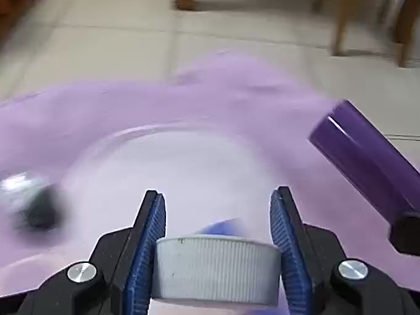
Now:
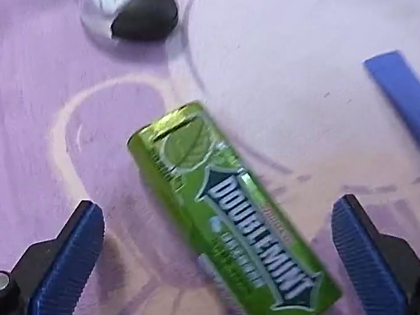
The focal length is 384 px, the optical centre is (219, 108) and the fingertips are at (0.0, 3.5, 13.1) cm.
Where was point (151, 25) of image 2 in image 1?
[48, 217]
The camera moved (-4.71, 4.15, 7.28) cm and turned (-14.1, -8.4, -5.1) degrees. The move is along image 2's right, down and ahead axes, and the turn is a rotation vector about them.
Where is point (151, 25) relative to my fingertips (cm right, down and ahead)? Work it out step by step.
In image 1: (48, 217)
Lens distortion: too large to triangulate
Depth by eye ≈ 16.6 cm
Right of the camera = (x − centre x) × depth / focal length = (151 − 219) × 16.6 / 384 = -2.9 cm
Down from the camera = (y − centre y) × depth / focal length = (25 − 108) × 16.6 / 384 = -3.6 cm
From the fingertips = (right, down, depth) − fingertips = (-2.9, -3.6, 16.6) − (0.0, 3.5, 13.1) = (-2.9, -7.1, 3.5) cm
Would closing now pinch that exact spot? no
